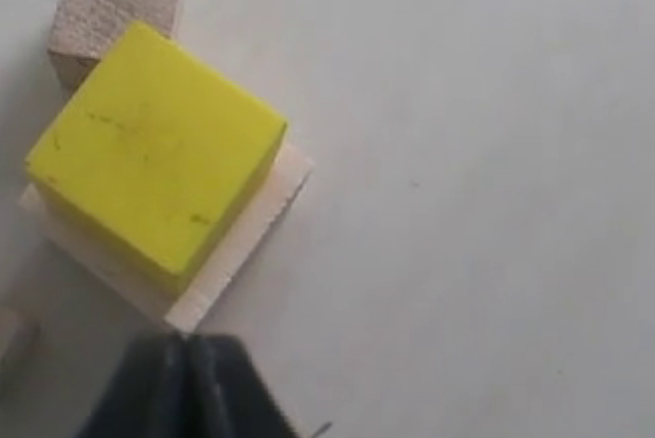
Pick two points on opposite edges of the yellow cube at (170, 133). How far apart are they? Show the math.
True size ≈ 6.3 cm
Endpoints: (97, 236), (215, 71)
Apparent size = √((215 − 97)² + (236 − 71)²) = 203 px
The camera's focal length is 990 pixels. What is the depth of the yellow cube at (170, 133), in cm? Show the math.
Distance = focal length × true size / apparent size = 990 × 6.3 / 203 = 30.7 cm
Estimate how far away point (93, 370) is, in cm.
42.1
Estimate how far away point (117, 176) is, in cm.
29.9
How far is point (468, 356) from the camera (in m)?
0.423
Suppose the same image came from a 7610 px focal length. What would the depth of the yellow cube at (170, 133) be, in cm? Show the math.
Distance = focal length × true size / apparent size = 7610 × 6.3 / 203 = 236.2 cm
